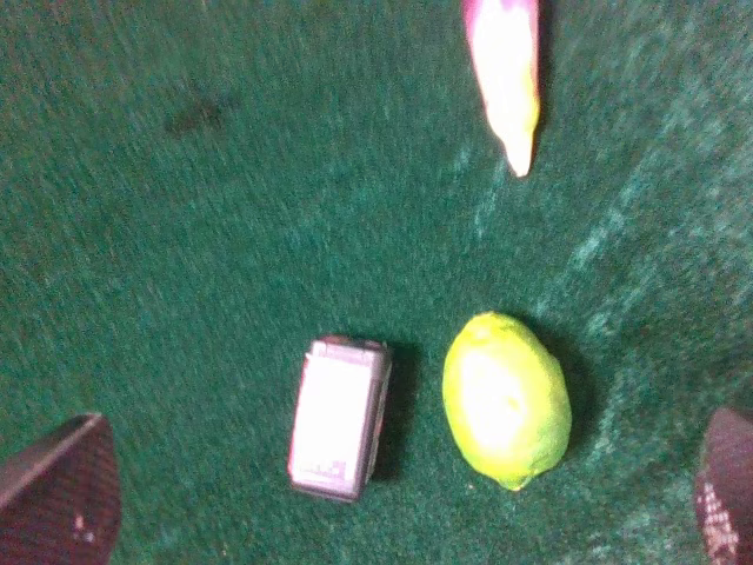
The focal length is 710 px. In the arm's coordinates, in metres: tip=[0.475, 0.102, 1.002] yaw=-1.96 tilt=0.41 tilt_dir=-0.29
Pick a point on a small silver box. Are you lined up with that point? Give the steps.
Small silver box: at (346, 371)
Where the gripper would land: (408, 341)
Offset right in the picture ≈ -0.031 m
Offset up in the picture ≈ -0.012 m
Picture right, in the arm's axes = (cos(yaw), sin(yaw)) = (cos(-1.96), sin(-1.96)) = (-0.379, -0.925)
Picture up, in the arm's axes = (-sin(yaw), cos(yaw)) = (0.925, -0.379)
Move = offset right × picture right + offset up × picture up = -0.031 × (-0.379, -0.925) + (-0.012) × (0.925, -0.379) = (0.001, 0.033) m
Goal = tip + move = (0.475, 0.102) + (0.001, 0.033) = (0.476, 0.135) m
Length of the move = √(0.001² + 0.033²) = 0.033 m
Lined up (within 0.02 m)? 0.033 ≥ 0.02, so no
